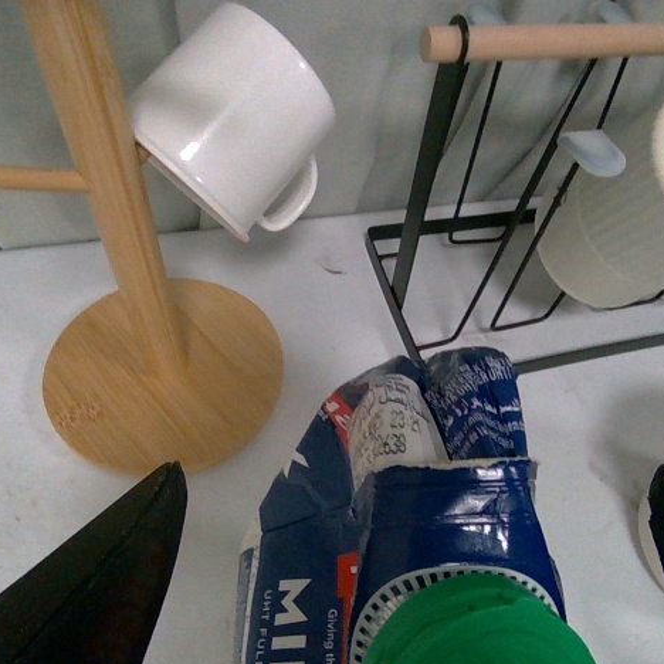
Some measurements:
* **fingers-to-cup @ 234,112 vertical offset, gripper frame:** 41 mm up
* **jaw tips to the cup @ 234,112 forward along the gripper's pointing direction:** 146 mm
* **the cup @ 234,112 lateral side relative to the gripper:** left
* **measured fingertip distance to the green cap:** 40 mm
